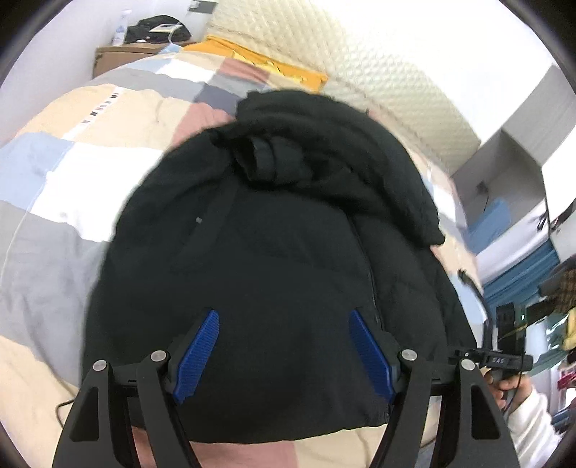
Estimate the distance between the camera and the spot at pixel (299, 67). A rough figure will do.
Approximately 781 mm
From the spot at pixel (139, 325), how far is the spot at pixel (348, 101)? A rough figure will do.
Approximately 1247 mm
Where along the depth axis is the spot at pixel (173, 285), counting from the camera? A rough figure will do.
Approximately 156 mm
is the spot at pixel (250, 348) closer than 66 mm to the camera
Answer yes or no.
No
Could you tell me how far apart the spot at pixel (347, 381) and the spot at pixel (173, 285) really are? A rough figure will do.
Approximately 168 mm
Which one's nearer, the spot at pixel (348, 101) or the spot at pixel (345, 302)?
The spot at pixel (345, 302)
